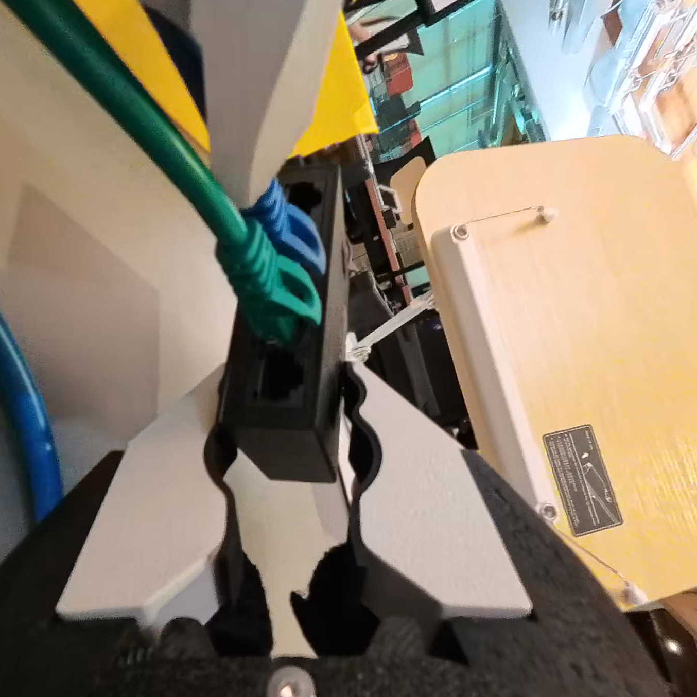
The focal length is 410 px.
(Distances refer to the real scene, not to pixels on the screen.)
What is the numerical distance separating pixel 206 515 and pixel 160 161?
0.059 metres

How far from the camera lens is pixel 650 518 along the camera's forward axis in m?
0.301

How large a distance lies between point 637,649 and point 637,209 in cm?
39.6

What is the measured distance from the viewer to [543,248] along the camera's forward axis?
34.6 cm

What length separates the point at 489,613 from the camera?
0.197ft

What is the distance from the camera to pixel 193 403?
104 millimetres

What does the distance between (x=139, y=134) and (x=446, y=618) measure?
0.082 m

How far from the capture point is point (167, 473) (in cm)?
8.0

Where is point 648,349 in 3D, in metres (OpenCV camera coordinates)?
(0.217, 0.006, 0.343)

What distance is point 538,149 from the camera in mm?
373

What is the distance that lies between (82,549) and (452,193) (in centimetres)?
33.6

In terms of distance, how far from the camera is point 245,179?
0.231ft

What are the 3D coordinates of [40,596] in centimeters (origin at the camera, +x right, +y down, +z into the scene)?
(-4.8, 3.8, 5.3)

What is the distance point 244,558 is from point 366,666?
13.5 centimetres

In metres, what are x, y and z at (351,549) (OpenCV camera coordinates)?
(0.000, 0.037, 0.073)

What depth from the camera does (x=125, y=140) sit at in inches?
7.49

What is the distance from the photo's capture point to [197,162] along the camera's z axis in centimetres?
6.4
